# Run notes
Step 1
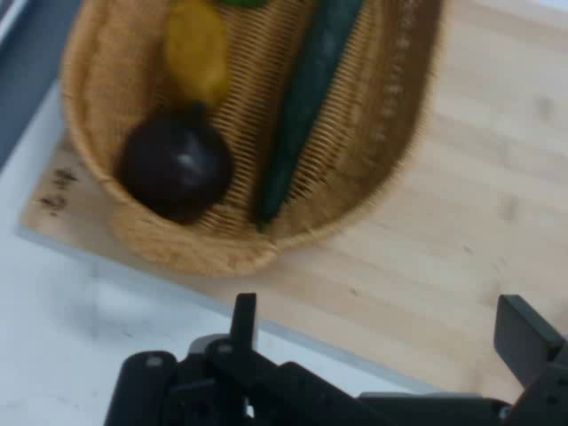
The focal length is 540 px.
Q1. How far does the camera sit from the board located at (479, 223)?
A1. approx. 45.1 cm

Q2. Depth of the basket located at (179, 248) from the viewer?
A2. approx. 37.9 cm

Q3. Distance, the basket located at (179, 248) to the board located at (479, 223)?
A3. approx. 24.9 cm

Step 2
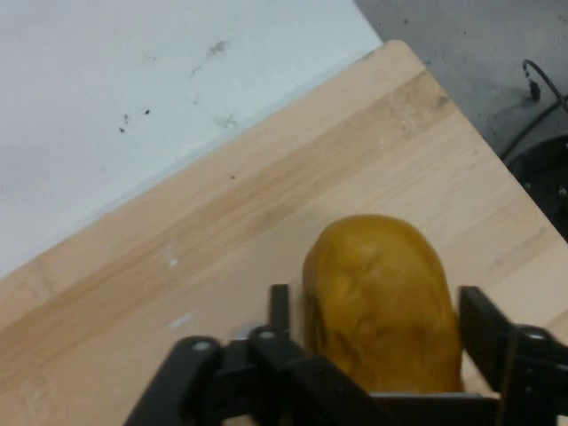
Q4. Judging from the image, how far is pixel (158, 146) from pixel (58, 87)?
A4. approx. 6.6 cm

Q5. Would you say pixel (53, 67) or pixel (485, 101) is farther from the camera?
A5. pixel (485, 101)

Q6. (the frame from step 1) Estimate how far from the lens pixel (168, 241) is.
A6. approx. 38.0 cm

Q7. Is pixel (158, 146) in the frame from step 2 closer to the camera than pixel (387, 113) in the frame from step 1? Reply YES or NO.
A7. YES

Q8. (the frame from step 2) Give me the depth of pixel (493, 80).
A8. approx. 101.9 cm

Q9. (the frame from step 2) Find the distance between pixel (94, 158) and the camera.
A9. approx. 27.9 cm

